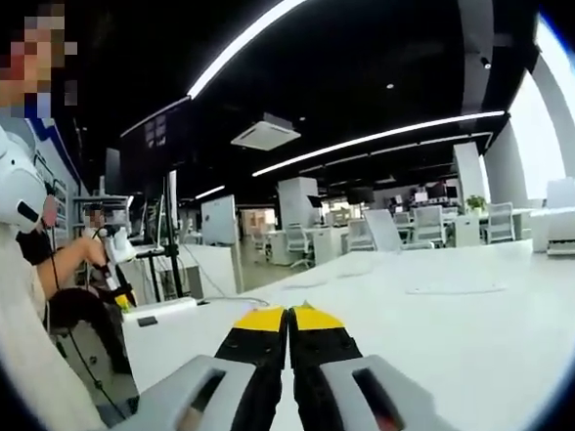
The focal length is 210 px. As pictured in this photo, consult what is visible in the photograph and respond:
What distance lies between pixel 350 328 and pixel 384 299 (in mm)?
165

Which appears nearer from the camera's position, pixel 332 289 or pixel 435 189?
pixel 332 289

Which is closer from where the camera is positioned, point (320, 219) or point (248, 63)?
point (248, 63)

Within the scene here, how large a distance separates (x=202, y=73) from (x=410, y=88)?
9.162 ft

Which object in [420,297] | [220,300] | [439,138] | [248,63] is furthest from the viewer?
[439,138]

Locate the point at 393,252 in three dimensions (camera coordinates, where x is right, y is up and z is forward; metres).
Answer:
(0.572, -0.201, 0.997)

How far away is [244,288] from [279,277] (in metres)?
0.76

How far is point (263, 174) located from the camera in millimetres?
4936

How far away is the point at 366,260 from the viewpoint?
3.034 feet

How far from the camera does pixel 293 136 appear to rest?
11.419 feet

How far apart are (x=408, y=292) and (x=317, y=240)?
11.145 feet

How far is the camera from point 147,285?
4.625ft

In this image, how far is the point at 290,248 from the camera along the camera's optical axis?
13.789ft

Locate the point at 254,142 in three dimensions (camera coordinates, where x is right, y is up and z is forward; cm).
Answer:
(-60.0, 134.3, 358.2)

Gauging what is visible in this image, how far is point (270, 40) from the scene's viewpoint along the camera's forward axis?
5.068 feet

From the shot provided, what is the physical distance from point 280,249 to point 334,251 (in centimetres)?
127.4

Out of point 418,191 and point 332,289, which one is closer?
point 332,289

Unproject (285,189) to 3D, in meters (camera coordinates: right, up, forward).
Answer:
(-0.060, 0.644, 5.008)

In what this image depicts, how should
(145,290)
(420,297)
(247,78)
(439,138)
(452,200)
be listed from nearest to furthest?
(420,297), (145,290), (247,78), (439,138), (452,200)

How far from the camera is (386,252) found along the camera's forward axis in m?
1.04

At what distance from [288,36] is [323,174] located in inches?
151.02

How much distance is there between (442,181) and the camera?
4.61m

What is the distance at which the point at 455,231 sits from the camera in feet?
7.24
